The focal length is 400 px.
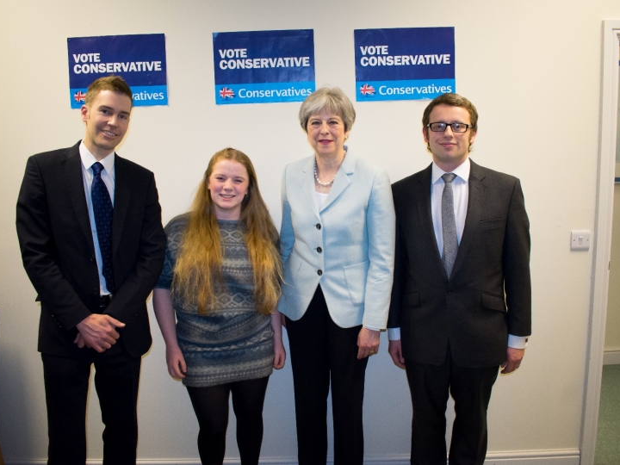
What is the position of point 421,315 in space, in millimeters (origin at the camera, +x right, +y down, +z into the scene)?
(463, 345, 1667)

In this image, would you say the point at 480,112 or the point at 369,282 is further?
the point at 480,112

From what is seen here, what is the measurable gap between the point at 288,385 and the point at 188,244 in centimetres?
114

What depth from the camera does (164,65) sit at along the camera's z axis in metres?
2.18

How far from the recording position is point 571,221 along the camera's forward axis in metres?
2.21

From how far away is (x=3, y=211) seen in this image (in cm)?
230

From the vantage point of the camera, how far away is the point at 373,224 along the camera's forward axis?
1.66 meters

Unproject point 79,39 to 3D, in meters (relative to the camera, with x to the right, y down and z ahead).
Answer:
(-1.23, -1.03, 2.19)

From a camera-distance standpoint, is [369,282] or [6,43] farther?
[6,43]

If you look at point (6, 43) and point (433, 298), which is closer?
point (433, 298)

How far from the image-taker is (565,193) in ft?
7.21

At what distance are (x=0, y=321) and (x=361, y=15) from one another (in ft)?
8.67

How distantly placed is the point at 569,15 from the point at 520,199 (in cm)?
122

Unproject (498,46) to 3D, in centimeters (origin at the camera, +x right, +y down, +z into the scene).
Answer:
(100, -99, 214)

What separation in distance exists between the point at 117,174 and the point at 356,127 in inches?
48.0

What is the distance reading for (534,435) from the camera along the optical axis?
91.3 inches

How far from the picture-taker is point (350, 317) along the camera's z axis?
1668mm

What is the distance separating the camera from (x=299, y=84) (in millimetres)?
2178

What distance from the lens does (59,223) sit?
1500 mm

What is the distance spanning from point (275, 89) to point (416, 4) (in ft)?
2.85

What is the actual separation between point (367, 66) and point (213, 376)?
1695 millimetres
